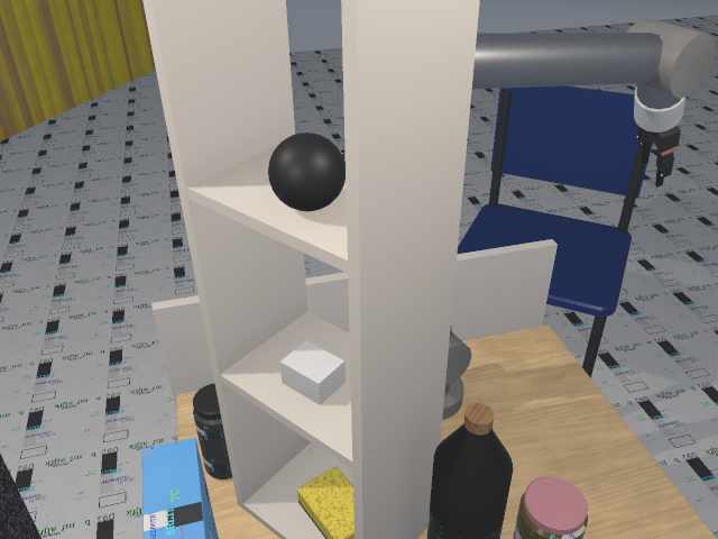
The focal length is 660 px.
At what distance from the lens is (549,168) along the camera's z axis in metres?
1.888

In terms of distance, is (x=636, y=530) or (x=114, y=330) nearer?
(x=636, y=530)

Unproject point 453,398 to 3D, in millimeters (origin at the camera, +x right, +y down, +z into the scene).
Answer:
(157, 212, 1085)

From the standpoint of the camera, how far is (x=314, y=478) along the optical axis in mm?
944

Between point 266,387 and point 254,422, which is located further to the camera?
point 254,422

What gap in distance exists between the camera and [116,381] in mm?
2062

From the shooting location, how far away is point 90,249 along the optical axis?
268.9 centimetres

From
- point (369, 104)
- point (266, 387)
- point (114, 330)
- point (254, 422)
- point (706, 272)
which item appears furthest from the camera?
point (706, 272)

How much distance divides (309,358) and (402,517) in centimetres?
24.5

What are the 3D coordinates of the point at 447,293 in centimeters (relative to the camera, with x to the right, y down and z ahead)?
(9.3, 2.6, 69.4)

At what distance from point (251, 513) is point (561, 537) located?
0.426 meters

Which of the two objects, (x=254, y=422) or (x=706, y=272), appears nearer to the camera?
(x=254, y=422)

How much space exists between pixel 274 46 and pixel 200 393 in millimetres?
508

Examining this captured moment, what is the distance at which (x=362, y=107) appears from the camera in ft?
1.525

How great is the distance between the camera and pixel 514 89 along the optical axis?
5.934 feet

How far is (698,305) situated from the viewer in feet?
7.685

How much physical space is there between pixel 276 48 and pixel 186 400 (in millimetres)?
675

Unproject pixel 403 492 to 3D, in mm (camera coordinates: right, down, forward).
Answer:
(54, 273, 804)

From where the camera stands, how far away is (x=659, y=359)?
211.5 cm

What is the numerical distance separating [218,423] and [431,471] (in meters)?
0.304

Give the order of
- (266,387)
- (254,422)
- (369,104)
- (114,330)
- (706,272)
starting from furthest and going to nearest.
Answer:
(706,272) > (114,330) > (254,422) > (266,387) > (369,104)

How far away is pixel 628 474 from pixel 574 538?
0.225 meters

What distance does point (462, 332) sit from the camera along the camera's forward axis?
4.258 ft
